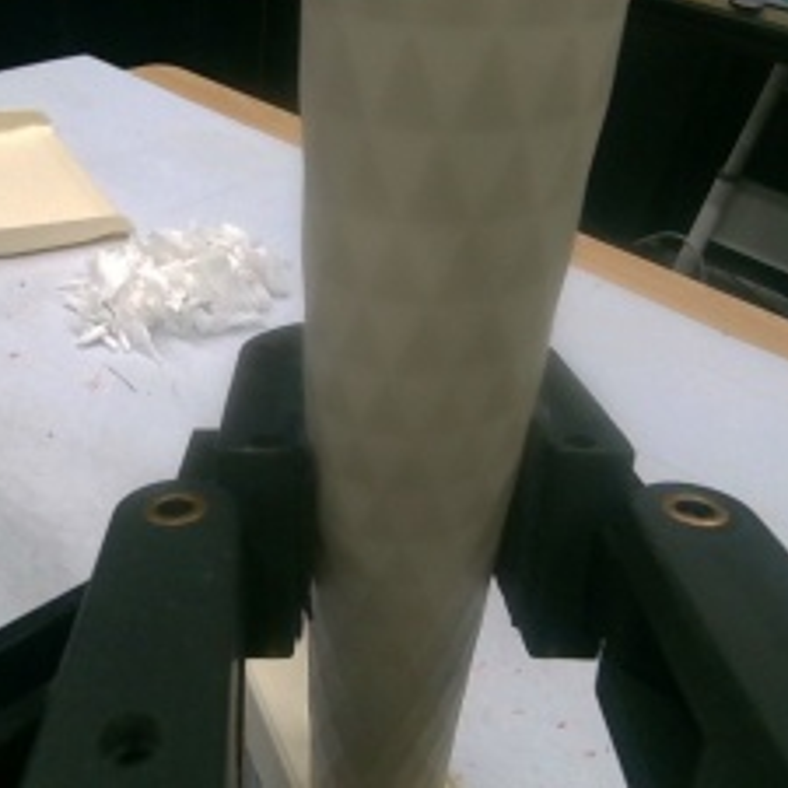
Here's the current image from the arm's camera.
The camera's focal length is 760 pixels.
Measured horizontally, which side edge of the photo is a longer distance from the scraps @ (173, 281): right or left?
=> right
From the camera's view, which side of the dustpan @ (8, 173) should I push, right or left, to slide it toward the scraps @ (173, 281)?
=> left
